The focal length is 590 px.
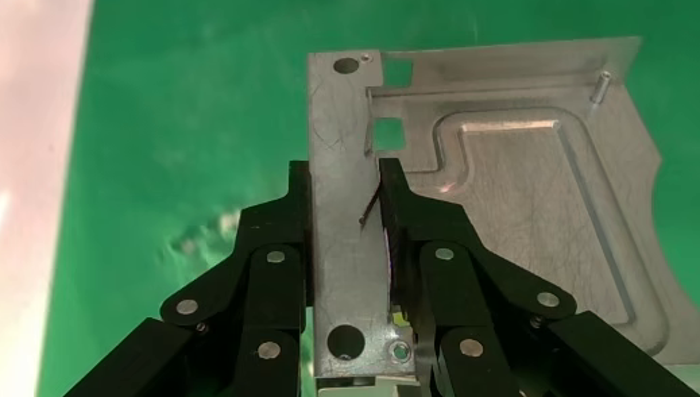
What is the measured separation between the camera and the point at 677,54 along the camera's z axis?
235 mm

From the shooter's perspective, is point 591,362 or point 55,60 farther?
point 55,60

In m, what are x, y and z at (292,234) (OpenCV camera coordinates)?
(-0.013, 0.008, 0.130)

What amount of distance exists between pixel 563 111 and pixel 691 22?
82 millimetres

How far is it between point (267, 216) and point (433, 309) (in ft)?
0.16

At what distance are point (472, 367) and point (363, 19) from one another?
0.737 ft

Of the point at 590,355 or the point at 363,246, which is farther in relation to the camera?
the point at 363,246

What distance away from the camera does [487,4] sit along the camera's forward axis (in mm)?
268

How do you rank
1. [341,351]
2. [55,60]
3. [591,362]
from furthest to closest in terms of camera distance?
[55,60], [341,351], [591,362]

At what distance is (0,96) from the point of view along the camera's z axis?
0.53 metres

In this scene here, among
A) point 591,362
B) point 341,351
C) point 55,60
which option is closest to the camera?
point 591,362

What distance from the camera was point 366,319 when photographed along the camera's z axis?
0.449ft

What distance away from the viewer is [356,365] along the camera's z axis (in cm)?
13.2

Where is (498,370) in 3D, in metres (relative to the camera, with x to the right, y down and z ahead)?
(0.023, 0.026, 0.094)

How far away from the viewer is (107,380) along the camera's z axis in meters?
0.09

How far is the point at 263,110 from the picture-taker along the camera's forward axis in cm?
29.1

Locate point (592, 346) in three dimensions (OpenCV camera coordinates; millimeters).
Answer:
(39, 24, 100)

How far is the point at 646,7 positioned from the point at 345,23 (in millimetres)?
131

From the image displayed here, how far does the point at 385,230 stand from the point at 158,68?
22.5 cm

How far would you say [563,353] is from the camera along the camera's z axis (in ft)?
0.34

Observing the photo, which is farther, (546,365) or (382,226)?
(382,226)

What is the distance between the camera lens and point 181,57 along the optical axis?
319 mm

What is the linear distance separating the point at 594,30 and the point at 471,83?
0.256 ft
